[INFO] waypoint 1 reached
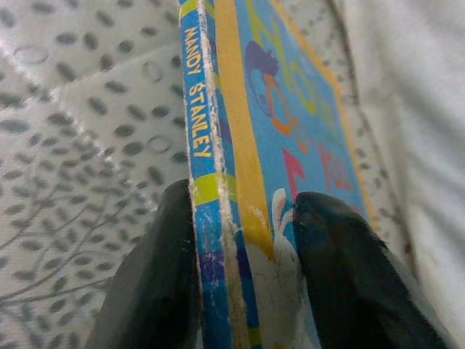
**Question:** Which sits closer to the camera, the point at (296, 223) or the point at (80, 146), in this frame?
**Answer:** point at (296, 223)

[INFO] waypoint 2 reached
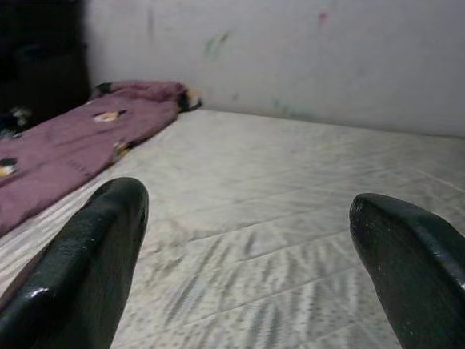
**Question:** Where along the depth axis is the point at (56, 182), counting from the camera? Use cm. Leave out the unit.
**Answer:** 85.2

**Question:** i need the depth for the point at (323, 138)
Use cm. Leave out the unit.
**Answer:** 115.1

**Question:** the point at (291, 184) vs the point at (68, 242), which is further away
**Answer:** point at (291, 184)

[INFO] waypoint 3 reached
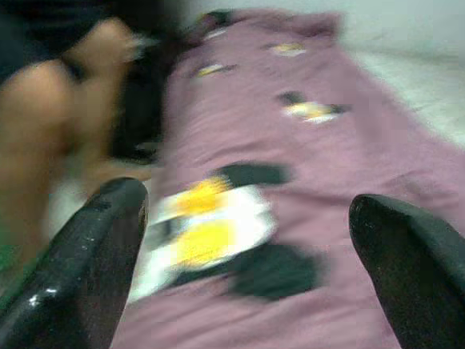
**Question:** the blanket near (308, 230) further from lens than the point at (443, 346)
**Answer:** yes

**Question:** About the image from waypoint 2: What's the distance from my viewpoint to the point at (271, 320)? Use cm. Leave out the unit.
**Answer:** 51.1

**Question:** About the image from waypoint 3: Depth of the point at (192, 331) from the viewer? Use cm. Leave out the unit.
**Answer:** 23.2

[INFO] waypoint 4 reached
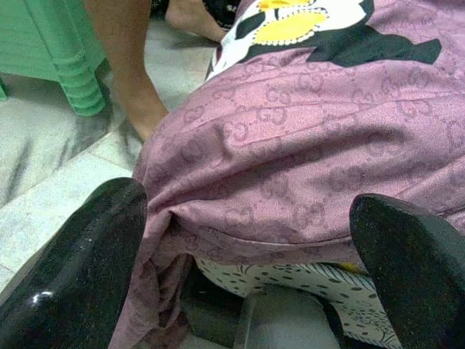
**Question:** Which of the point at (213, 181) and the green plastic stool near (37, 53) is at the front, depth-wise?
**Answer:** point at (213, 181)

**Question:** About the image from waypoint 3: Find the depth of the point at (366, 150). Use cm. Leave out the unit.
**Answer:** 53.1

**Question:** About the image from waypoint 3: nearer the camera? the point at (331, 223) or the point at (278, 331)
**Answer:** point at (278, 331)

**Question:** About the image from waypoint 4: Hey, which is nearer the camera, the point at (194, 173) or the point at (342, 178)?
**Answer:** point at (342, 178)

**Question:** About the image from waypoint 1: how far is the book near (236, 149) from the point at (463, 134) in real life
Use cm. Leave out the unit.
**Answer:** 17.3

